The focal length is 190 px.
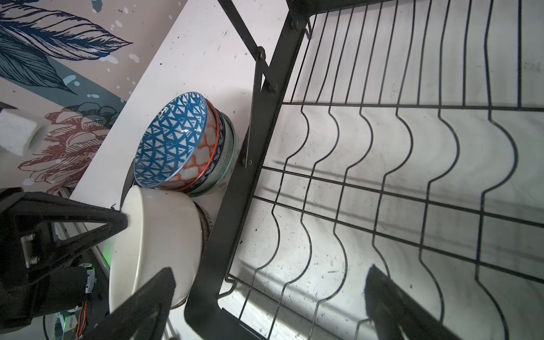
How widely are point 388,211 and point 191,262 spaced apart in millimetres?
196

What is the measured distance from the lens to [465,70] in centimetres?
19.3

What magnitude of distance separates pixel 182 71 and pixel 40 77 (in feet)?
1.030

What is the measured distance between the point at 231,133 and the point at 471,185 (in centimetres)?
24.3

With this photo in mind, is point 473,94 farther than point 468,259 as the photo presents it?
Yes

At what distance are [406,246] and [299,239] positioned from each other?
10.1 cm

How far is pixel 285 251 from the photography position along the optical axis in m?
0.224

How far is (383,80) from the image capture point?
22.1cm

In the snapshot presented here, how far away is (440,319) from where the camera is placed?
16.2 centimetres

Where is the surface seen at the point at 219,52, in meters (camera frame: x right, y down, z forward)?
(-0.111, -0.234, 0.405)

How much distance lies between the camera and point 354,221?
0.657 feet

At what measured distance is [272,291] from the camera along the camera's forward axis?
0.720 ft

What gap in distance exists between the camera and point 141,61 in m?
0.561

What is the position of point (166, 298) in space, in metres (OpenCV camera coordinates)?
(-0.048, 0.055, 0.089)

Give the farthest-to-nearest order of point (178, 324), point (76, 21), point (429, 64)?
1. point (76, 21)
2. point (178, 324)
3. point (429, 64)

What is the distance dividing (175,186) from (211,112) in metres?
0.084

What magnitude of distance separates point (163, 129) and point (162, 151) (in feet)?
0.094

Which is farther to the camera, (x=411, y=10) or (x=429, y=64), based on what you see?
(x=411, y=10)

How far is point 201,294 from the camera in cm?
19.2

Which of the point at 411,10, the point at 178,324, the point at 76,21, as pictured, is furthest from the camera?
the point at 76,21

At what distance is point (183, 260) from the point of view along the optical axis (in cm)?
18.0

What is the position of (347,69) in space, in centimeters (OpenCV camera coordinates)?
(9.6, -12.1, 24.6)

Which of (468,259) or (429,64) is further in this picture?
(429,64)
